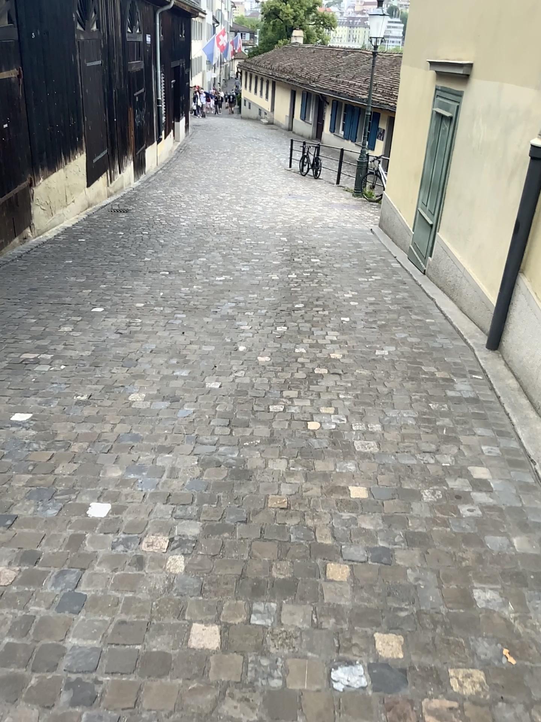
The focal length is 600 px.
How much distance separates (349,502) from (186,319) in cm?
273

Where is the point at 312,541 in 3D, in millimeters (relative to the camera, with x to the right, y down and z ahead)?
(161, 698, 2223)

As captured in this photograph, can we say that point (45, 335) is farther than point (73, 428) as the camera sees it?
Yes

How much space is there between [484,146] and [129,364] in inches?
130

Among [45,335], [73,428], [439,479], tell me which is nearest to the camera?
[439,479]

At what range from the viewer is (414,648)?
1750 millimetres

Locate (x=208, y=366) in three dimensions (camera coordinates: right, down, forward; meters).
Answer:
(-0.39, 0.09, 3.88)

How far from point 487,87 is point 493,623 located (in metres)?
4.35

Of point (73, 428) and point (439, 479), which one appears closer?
point (439, 479)

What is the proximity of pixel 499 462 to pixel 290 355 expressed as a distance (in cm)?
169

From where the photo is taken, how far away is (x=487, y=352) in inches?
167

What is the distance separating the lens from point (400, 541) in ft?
7.32

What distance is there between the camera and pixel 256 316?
4977mm

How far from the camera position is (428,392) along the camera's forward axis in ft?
11.8

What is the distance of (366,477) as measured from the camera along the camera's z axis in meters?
2.67

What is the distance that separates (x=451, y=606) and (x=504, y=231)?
10.6ft

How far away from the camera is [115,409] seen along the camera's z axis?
3242 mm

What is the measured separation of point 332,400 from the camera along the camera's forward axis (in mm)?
3447

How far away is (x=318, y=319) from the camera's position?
16.3 feet

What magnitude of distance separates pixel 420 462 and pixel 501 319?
6.17 feet

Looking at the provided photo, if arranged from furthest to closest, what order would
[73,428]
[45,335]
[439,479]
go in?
[45,335]
[73,428]
[439,479]

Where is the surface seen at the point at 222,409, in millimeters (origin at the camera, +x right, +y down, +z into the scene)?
(-257, 307, 3299)
